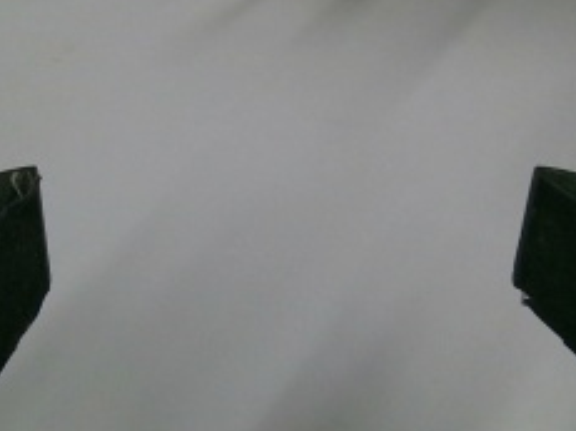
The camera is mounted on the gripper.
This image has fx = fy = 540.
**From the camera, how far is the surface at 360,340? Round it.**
0.17 meters

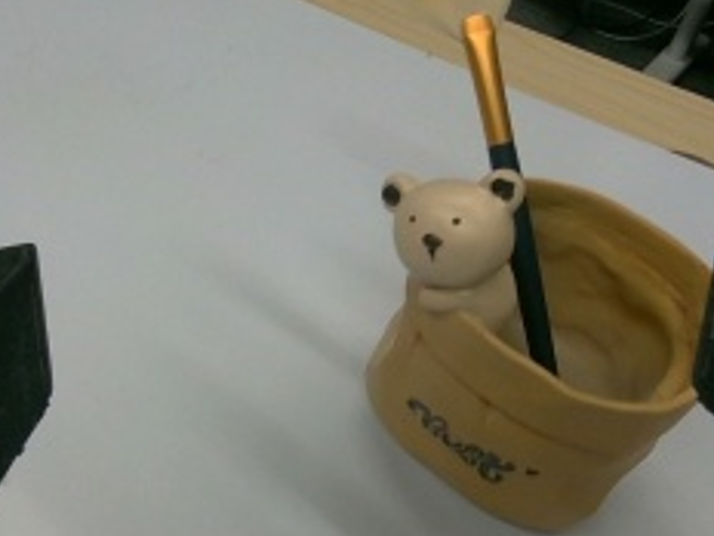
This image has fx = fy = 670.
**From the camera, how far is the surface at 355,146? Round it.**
0.32 meters

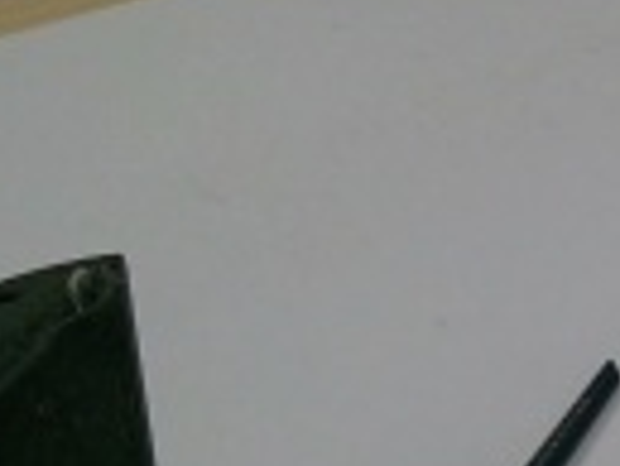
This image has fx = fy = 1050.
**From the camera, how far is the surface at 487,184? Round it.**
0.28 meters

